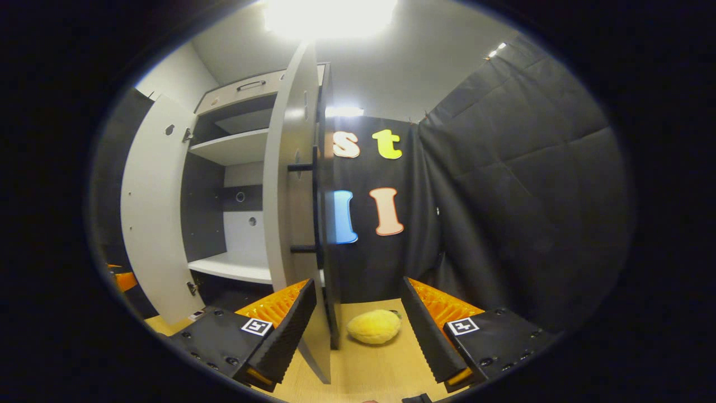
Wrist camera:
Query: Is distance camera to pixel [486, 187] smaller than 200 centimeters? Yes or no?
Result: yes
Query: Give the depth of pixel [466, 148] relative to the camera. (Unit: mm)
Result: Roughly 725 millimeters.
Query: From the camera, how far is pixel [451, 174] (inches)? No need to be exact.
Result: It's roughly 34 inches from the lens.
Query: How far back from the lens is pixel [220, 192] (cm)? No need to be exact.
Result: Maybe 55 centimeters.
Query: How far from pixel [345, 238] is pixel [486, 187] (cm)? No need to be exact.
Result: My estimate is 70 centimeters.
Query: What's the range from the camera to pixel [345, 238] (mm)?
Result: Looks like 833 millimeters.
